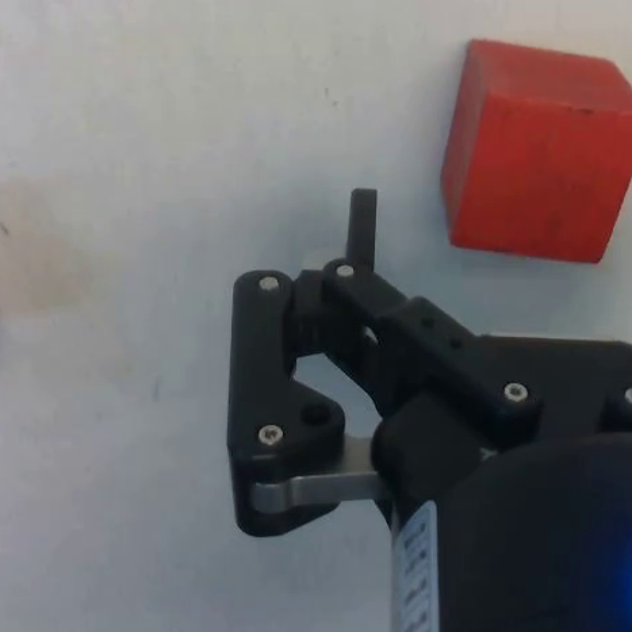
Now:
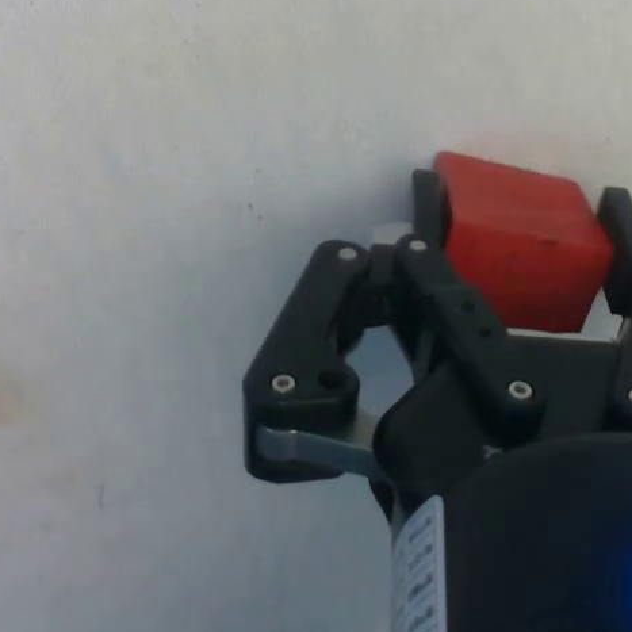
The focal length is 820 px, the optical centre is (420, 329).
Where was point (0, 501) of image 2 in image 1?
[59, 386]
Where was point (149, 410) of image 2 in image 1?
[210, 301]
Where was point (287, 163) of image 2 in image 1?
[365, 47]
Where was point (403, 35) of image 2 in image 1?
out of view
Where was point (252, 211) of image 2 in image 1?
[326, 97]
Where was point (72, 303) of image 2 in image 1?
[144, 184]
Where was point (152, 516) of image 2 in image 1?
[204, 411]
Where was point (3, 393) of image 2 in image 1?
[71, 273]
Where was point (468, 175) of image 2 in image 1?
[547, 62]
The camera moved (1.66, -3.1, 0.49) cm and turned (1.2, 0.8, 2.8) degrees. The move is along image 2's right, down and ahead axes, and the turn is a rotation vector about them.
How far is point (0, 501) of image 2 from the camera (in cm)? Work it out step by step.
Same point in image 1: (59, 386)
Lens distortion: small
With the camera's turn undone = (59, 386) rotated by (-1.2, -0.8, -2.8) degrees = (48, 422)
Disparity in y = 422 - 501 = -79 px
Pixels from centre = 422 - 329 = 93 px
Depth = (focal length * move down - pixels from centre * move ahead) / disparity = (820 * (-3.1) - 93 * 0.49) / (-79) = (-2542 - 45.57) / (-79) = -2587.57 / (-79) = 32.8 cm
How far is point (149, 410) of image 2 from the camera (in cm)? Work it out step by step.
Same point in image 1: (210, 301)
Lens distortion: small
With the camera's turn undone = (210, 301) rotated by (-1.2, -0.8, -2.8) degrees = (197, 329)
Disparity in y = 329 - 410 = -81 px
Pixels from centre = 329 - 329 = 0 px
Depth = (focal length * move down - pixels from centre * move ahead) / disparity = (820 * (-3.1) - 0 * 0.49) / (-81) = (-2542 - 0) / (-81) = -2542 / (-81) = 31.4 cm
